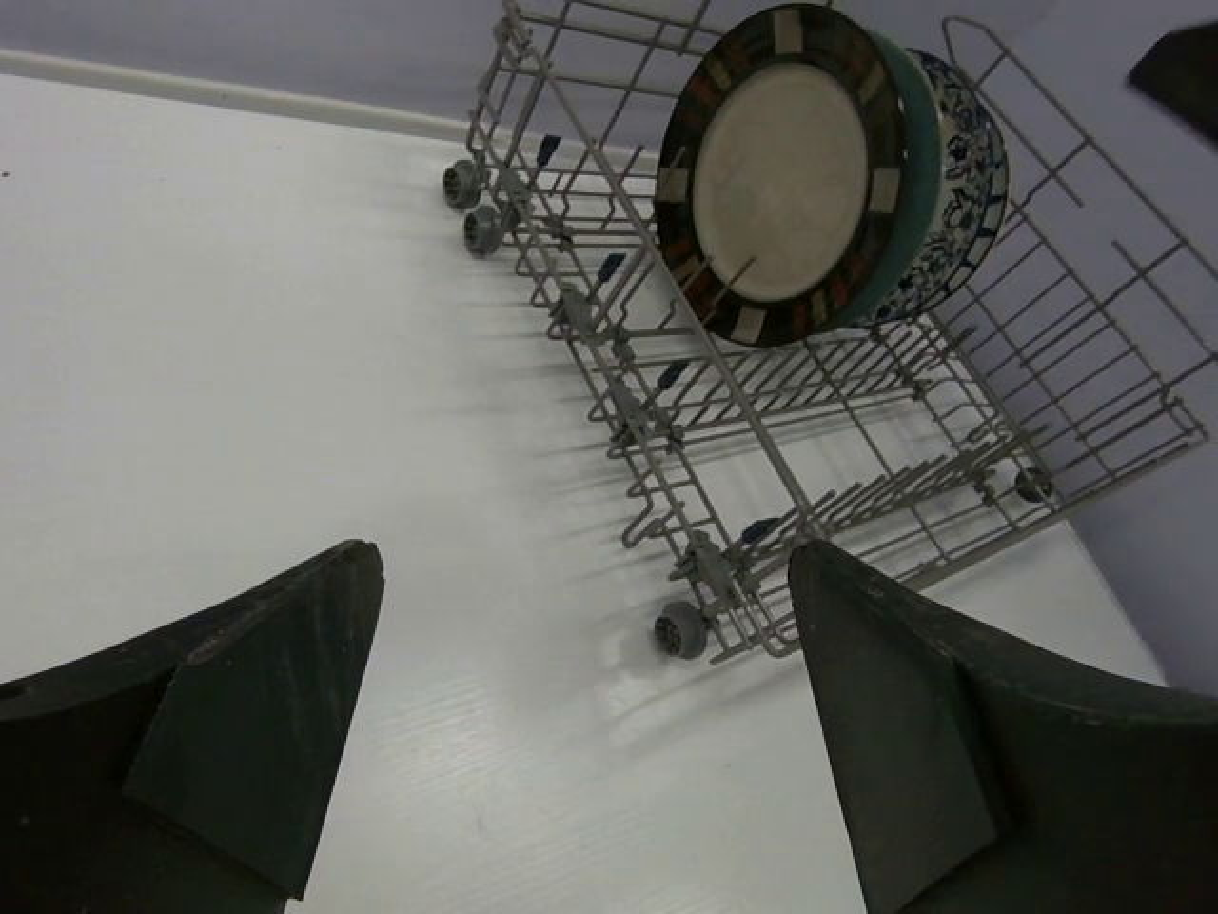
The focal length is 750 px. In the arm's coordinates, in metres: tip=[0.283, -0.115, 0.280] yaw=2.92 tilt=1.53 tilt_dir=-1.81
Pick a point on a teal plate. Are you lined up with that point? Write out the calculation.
Teal plate: pixel (923, 219)
Where the gripper would land if lowered vertically: (345, 810)
Gap right in the image ≈ 0.260 m
Gap up in the image ≈ 0.340 m
Image right, in the arm's axes = (cos(yaw), sin(yaw)) = (cos(2.92), sin(2.92)) = (-0.976, 0.220)
Image up, in the arm's axes = (-sin(yaw), cos(yaw)) = (-0.220, -0.976)
Move = gap right × image right + gap up × image up = 0.260 × (-0.976, 0.220) + 0.340 × (-0.220, -0.976) = (-0.329, -0.275) m
New position = tip + move = (0.283, -0.115) + (-0.329, -0.275) = (-0.046, -0.390) m
Length of the move = √((-0.329)² + (-0.275)²) = 0.429 m
Lined up (within 0.02 m)? 0.429 ≥ 0.02, so no
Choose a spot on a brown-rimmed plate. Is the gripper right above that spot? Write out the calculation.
Brown-rimmed plate: pixel (779, 172)
Where the gripper would land if lowered vertically: (345, 810)
Gap right in the image ≈ 0.184 m
Gap up in the image ≈ 0.398 m
Image right, in the arm's axes = (cos(yaw), sin(yaw)) = (cos(2.92), sin(2.92)) = (-0.976, 0.220)
Image up, in the arm's axes = (-sin(yaw), cos(yaw)) = (-0.220, -0.976)
Move = gap right × image right + gap up × image up = 0.184 × (-0.976, 0.220) + 0.398 × (-0.220, -0.976) = (-0.267, -0.348) m
New position = tip + move = (0.283, -0.115) + (-0.267, -0.348) = (0.016, -0.463) m
Length of the move = √((-0.267)² + (-0.348)²) = 0.439 m
Lined up (within 0.02 m)? 0.439 ≥ 0.02, so no
